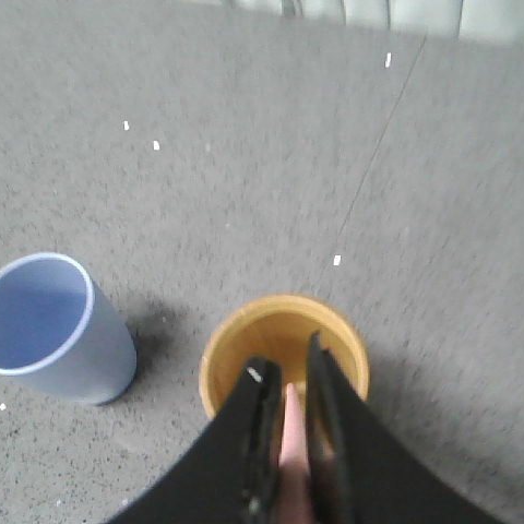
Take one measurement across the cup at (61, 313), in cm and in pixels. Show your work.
Actual size ≈ 7.7 cm
Endpoints: (33, 388), (80, 266)
Size in pixels = √((80 − 33)² + (388 − 266)²) = 131 px
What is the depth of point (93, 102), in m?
0.584
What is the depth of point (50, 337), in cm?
38.6
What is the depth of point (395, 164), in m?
0.483
